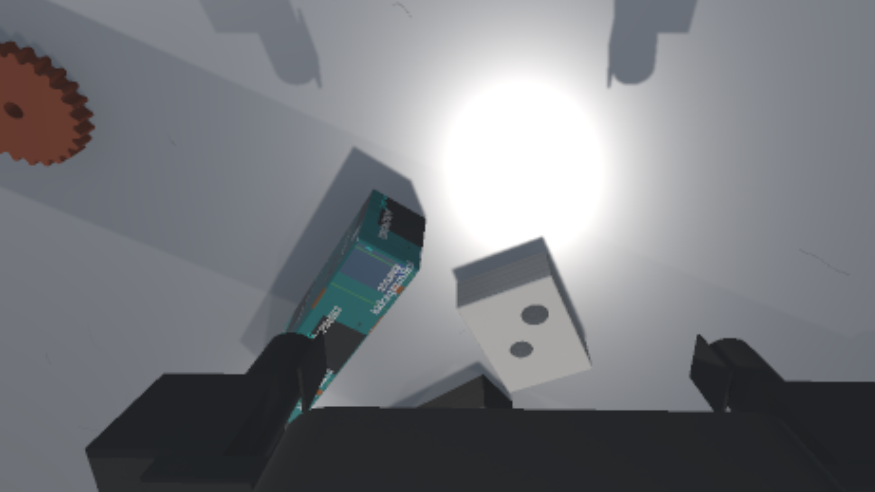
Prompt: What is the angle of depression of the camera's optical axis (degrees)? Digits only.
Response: 56

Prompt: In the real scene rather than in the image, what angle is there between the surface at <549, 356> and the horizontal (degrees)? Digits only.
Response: 0

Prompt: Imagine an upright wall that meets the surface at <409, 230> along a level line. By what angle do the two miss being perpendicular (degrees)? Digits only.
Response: 90

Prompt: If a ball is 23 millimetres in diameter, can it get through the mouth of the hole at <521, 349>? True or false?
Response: false

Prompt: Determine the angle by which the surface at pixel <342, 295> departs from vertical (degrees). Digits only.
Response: 90

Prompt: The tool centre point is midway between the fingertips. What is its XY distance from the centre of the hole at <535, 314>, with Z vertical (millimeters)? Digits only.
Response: 57

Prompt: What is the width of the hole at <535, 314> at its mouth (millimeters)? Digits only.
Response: 12

